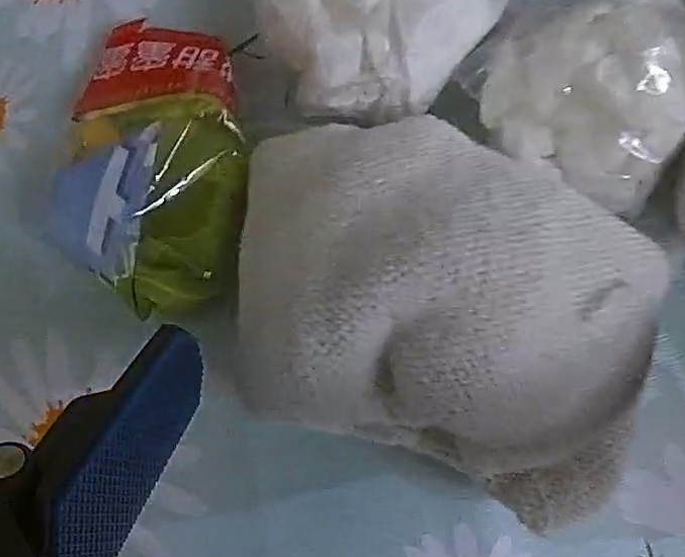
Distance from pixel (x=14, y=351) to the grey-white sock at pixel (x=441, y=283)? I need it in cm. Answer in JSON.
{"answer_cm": 11.3}
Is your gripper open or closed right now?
Can't tell, only one jaw is visible
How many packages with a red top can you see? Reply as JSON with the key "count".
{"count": 1}
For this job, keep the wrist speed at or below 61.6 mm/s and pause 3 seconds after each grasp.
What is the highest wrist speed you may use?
61.6 mm/s
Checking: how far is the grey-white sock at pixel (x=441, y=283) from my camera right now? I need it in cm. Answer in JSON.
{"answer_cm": 9.9}
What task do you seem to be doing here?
Probably picking up or sorting small items
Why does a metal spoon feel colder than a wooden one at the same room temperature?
Metal conducts heat away from your skin faster than wood does.
